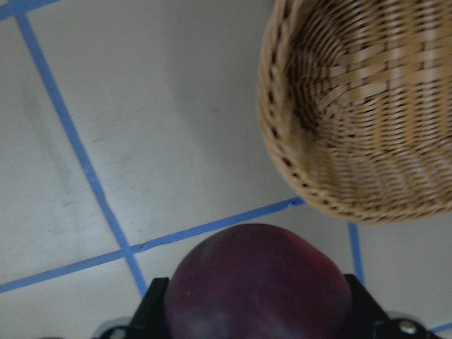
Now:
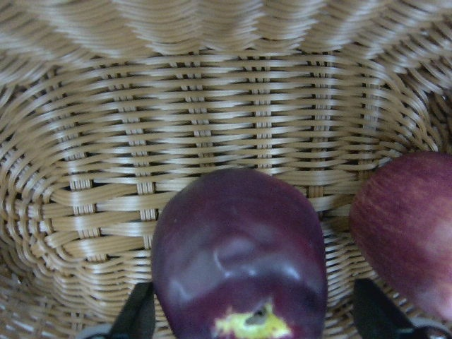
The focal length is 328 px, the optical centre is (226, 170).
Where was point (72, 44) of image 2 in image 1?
out of view
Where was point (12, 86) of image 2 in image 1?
out of view
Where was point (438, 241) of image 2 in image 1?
out of view
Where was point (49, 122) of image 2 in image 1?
[336, 11]
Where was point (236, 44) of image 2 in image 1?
out of view
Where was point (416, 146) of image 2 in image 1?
out of view
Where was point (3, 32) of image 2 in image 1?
out of view
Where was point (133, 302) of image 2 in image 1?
on the gripper
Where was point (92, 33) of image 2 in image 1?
out of view
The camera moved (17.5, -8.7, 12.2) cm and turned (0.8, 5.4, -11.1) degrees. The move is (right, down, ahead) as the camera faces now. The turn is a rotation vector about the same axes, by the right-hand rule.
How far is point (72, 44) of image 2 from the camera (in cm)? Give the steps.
In image 1: out of view, so can't triangulate
Estimated depth ≈ 13.4 cm
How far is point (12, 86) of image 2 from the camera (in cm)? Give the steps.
In image 1: out of view, so can't triangulate
Estimated depth ≈ 14.8 cm
